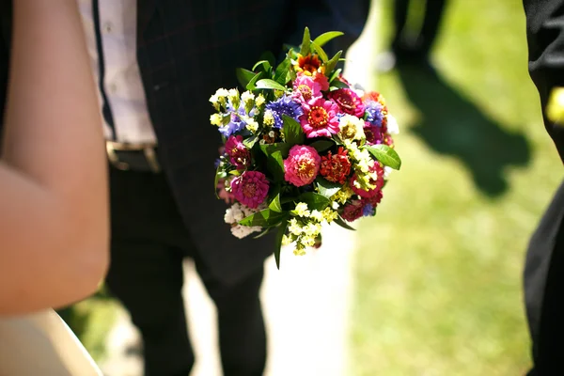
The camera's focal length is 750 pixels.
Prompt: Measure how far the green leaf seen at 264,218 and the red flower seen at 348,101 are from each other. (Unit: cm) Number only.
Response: 17.0

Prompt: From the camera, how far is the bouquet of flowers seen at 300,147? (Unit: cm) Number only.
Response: 82.0

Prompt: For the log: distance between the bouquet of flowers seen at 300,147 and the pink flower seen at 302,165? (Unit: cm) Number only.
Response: 2.8

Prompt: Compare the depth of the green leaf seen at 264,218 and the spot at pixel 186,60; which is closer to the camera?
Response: green leaf seen at 264,218

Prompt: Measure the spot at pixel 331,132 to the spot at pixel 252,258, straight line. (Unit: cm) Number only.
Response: 36.5

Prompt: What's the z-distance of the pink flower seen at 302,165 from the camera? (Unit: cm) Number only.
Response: 80.2

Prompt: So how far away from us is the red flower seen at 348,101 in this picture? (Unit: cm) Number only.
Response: 86.3

